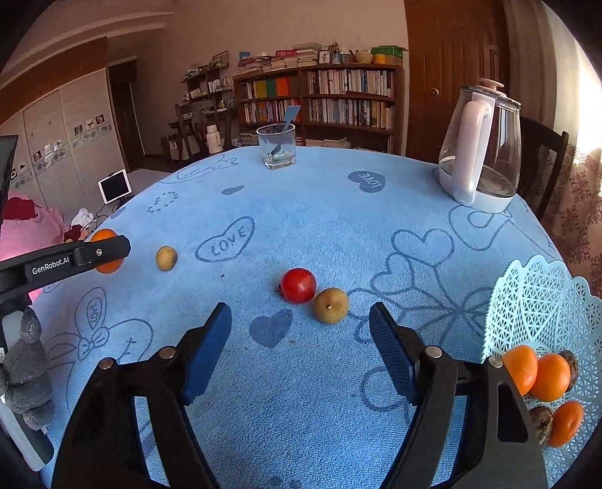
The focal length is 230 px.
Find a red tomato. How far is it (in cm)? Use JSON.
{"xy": [297, 284], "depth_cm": 18.0}
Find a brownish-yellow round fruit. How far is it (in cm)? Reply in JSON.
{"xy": [331, 304], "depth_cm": 16.2}
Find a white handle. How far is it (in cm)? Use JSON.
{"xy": [467, 177], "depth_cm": 23.1}
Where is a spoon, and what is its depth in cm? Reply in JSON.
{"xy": [291, 111], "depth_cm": 33.0}
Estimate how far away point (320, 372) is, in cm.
14.2
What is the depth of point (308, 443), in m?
0.103
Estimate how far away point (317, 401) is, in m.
0.125
